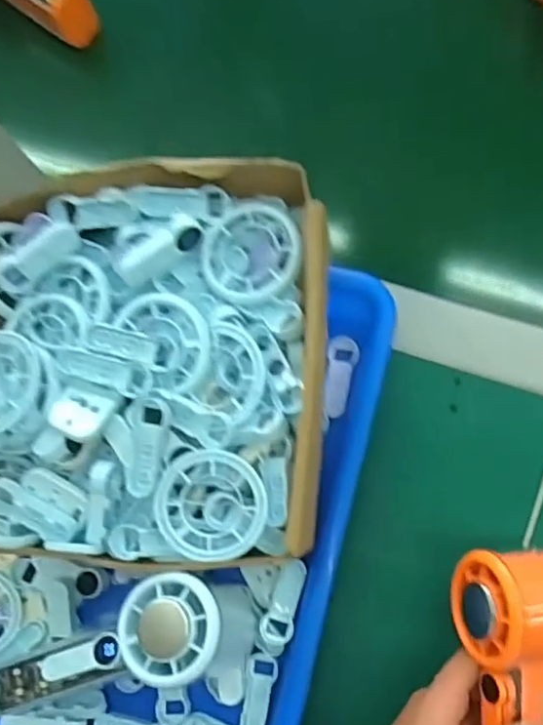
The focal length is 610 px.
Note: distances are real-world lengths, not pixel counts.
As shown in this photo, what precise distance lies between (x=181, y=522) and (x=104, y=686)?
13.5 cm

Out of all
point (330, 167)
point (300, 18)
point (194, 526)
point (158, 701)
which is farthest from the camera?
point (330, 167)

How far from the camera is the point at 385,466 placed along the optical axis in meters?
0.37

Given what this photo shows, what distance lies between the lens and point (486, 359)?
1.243 ft

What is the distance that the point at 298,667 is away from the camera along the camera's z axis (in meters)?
0.33

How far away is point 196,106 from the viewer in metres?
0.86

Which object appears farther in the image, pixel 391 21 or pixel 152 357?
pixel 391 21

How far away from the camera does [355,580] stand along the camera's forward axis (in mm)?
354

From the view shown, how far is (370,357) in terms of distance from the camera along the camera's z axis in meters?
0.37

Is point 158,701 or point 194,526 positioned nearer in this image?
point 194,526

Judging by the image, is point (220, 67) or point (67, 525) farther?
point (220, 67)

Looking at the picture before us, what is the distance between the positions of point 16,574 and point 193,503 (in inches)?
5.93

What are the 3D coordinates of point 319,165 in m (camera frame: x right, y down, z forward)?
(0.076, -0.269, 0.939)

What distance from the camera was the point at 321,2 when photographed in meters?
0.84

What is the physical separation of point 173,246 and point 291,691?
258mm

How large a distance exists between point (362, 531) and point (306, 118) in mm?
694

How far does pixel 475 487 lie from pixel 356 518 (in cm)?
7.7

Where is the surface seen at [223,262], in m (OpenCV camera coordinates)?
(-0.024, -0.050, 0.354)

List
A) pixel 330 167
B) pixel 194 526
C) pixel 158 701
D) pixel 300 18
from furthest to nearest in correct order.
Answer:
pixel 330 167, pixel 300 18, pixel 158 701, pixel 194 526

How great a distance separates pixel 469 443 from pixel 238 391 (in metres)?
0.15

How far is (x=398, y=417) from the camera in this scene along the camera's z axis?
379 millimetres

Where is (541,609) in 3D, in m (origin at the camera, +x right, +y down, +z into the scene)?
(0.126, 0.115, 0.256)

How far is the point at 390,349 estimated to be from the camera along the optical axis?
373 mm
